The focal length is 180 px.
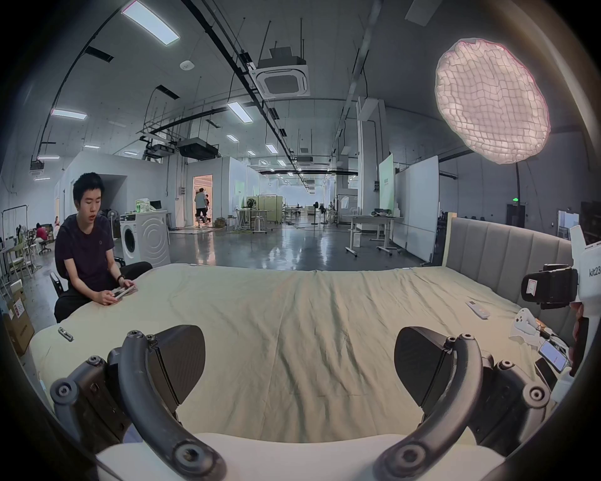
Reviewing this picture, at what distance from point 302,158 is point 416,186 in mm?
5483

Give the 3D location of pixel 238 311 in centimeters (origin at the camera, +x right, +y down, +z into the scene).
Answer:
(-22.0, 25.1, 58.1)

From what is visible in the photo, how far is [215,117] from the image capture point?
5.241 meters

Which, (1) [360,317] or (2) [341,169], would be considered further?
(2) [341,169]

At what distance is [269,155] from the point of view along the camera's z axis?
23.860ft

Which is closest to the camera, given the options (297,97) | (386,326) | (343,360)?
(343,360)

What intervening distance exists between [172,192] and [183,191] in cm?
58.0

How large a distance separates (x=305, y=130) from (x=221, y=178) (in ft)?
13.202

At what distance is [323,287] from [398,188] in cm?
390.6

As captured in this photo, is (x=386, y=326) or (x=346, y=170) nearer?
(x=386, y=326)

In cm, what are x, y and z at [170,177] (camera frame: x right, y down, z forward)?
(-525.2, -257.5, 563.9)

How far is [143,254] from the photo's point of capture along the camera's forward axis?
5.770 feet

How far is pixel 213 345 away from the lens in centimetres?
39.9

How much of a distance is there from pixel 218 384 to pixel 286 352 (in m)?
0.190

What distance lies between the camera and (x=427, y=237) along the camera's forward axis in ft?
8.141

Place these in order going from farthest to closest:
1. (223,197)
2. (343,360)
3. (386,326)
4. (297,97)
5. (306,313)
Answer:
(223,197) → (297,97) → (306,313) → (386,326) → (343,360)

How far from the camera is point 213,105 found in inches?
156.50

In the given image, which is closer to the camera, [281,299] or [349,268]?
[281,299]

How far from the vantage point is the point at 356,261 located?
9.271 feet

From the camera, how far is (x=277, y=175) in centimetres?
708.4

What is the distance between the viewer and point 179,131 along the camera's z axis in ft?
16.660

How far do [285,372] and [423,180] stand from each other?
11.057ft

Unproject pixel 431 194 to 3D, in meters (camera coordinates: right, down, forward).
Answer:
(2.112, -0.750, 2.321)
